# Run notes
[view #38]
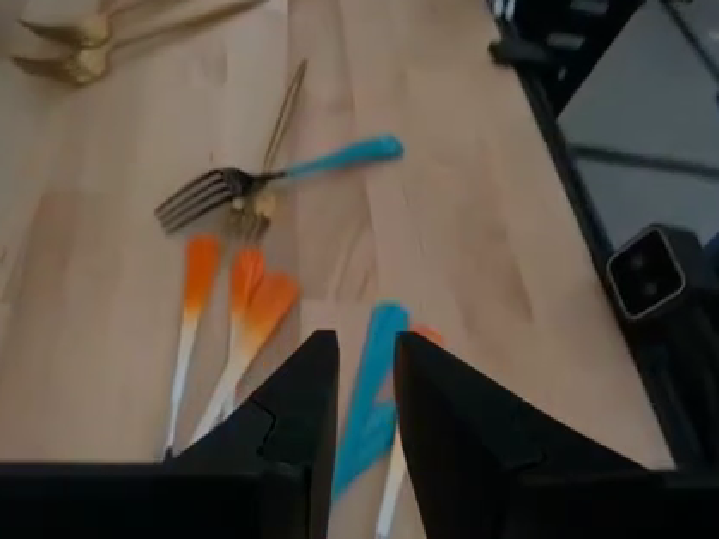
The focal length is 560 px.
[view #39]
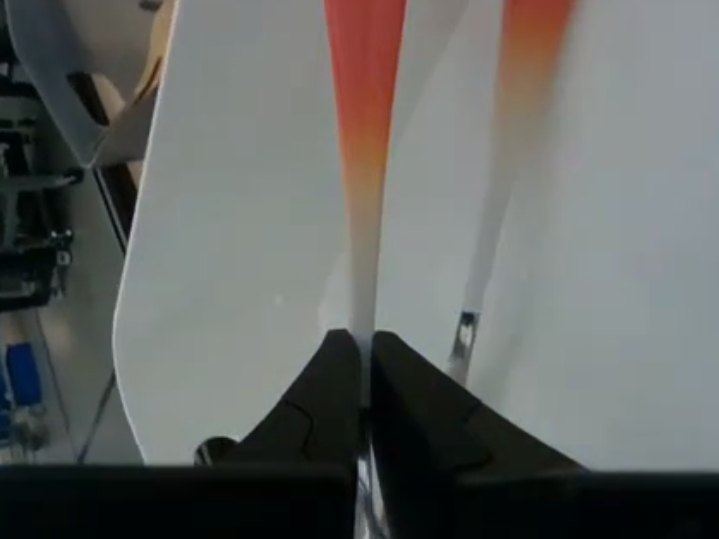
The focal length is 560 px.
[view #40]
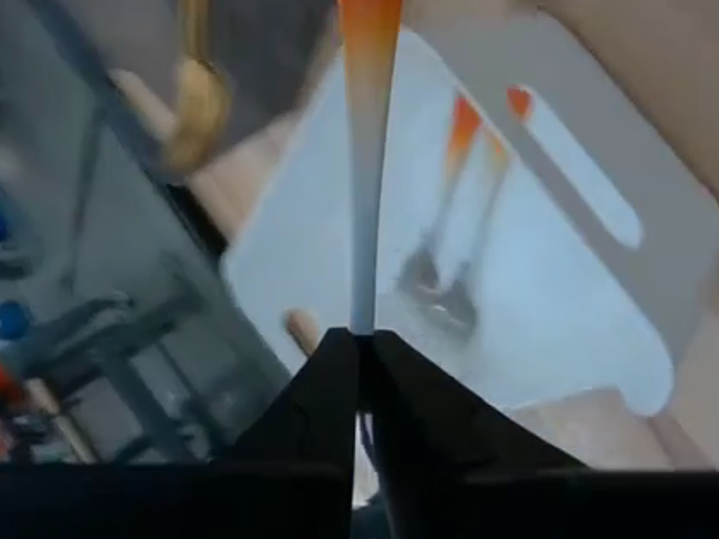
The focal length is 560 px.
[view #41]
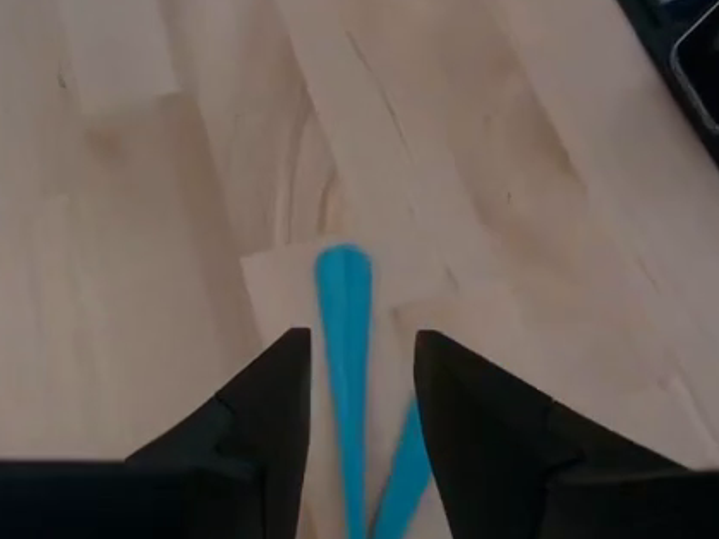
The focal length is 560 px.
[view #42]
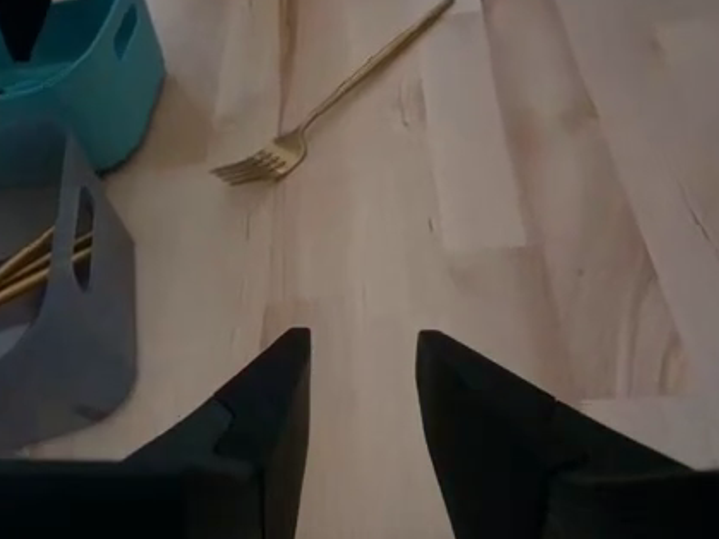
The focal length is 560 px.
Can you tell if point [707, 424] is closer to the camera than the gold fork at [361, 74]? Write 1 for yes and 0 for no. 1
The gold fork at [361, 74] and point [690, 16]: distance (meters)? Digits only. 0.200
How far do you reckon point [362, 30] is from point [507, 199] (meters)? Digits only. 0.175
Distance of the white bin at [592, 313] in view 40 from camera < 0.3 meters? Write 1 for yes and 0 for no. 1
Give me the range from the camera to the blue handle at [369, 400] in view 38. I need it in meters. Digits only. 0.268
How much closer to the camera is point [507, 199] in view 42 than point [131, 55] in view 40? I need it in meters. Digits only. 0.105
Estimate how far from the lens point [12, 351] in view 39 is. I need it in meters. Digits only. 4.410
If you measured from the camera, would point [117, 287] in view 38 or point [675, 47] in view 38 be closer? point [117, 287] in view 38
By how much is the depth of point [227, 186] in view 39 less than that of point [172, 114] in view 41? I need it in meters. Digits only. 0.056
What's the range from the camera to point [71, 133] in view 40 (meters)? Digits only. 2.766
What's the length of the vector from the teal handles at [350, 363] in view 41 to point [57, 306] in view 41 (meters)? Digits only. 0.103
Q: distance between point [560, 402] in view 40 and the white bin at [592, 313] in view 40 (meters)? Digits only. 0.061
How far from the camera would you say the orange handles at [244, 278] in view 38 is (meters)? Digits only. 0.287
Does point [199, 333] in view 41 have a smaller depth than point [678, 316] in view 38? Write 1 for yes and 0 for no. 1
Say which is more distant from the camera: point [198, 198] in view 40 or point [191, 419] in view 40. point [191, 419] in view 40
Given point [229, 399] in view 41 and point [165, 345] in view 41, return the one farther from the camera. point [165, 345] in view 41
